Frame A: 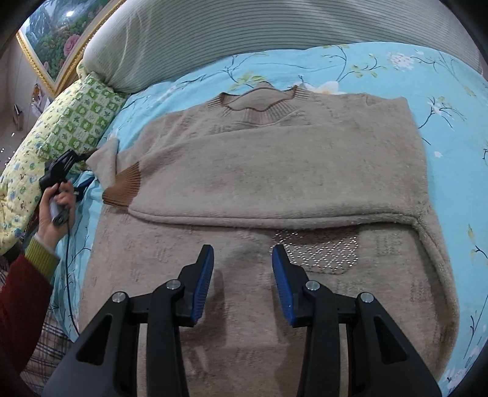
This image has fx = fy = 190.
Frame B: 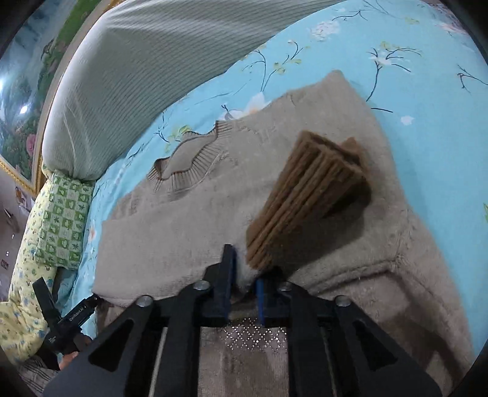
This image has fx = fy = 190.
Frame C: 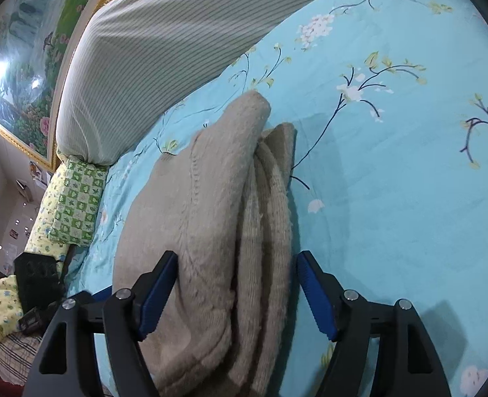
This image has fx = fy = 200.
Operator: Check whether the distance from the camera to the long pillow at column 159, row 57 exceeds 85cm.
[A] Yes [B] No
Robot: [B]
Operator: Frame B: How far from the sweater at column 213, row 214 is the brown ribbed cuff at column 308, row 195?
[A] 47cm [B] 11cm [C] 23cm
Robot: [B]
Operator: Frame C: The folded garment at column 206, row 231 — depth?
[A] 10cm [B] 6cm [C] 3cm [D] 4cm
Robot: [A]
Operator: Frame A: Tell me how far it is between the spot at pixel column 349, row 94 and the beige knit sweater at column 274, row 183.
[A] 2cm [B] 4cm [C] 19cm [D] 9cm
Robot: [C]
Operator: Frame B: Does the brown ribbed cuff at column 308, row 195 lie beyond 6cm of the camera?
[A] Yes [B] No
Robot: [A]
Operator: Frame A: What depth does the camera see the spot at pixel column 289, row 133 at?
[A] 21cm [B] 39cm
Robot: [A]
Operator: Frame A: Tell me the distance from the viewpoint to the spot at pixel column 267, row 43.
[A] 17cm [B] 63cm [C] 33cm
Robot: [C]
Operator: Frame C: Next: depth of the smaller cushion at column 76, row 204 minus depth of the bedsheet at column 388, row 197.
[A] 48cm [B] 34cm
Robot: [A]
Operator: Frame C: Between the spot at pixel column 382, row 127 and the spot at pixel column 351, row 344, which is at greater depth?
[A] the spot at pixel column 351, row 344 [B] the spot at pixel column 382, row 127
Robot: [B]
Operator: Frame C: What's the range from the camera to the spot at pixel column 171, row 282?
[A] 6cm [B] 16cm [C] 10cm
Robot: [C]
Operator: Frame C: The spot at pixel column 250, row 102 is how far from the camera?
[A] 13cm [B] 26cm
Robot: [A]
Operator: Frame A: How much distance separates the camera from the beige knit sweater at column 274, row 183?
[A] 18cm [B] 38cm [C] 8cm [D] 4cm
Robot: [A]
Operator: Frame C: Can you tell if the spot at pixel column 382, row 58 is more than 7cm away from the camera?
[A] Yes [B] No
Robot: [A]
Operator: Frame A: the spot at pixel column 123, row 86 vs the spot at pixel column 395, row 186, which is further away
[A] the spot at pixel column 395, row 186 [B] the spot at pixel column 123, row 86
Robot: [B]
